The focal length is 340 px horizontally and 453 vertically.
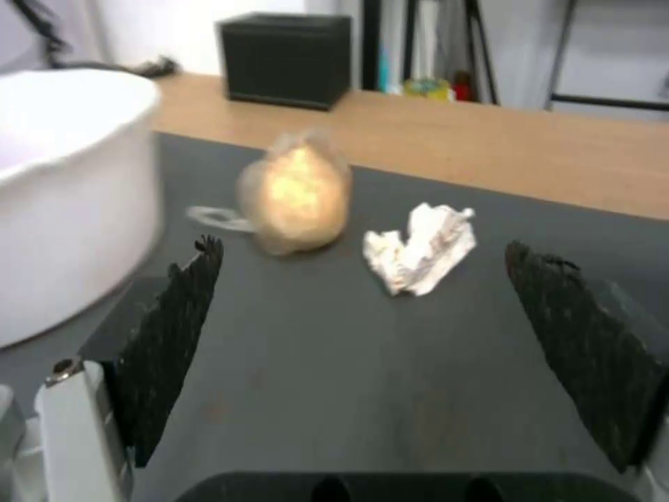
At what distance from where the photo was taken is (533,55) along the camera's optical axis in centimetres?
236.9

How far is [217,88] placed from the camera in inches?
25.49

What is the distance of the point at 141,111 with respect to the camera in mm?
240

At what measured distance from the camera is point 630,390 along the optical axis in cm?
7.3

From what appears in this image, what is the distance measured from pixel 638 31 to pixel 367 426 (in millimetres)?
2977

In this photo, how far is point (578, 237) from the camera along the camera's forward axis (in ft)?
0.961

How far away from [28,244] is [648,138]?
649 millimetres

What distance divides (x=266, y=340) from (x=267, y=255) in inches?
2.83

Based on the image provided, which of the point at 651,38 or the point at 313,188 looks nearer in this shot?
the point at 313,188

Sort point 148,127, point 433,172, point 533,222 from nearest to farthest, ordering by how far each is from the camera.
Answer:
1. point 148,127
2. point 533,222
3. point 433,172

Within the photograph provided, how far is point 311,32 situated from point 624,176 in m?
0.422

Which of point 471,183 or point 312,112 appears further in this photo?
point 312,112

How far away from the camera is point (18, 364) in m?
0.211

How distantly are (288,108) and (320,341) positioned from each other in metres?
0.408

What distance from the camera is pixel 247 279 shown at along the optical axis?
0.854ft

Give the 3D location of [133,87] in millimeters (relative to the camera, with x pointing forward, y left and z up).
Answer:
(292, 174, 107)

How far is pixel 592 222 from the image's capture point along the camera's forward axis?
12.11 inches

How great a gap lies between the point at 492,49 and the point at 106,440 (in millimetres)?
2886

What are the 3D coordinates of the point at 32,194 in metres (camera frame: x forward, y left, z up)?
(0.183, 0.164, 0.024)

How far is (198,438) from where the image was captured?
0.179 meters

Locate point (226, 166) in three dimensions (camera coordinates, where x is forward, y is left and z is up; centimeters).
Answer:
(39.5, 12.6, 7.5)

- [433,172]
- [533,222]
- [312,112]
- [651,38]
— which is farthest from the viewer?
[651,38]

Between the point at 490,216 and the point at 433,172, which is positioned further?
the point at 433,172
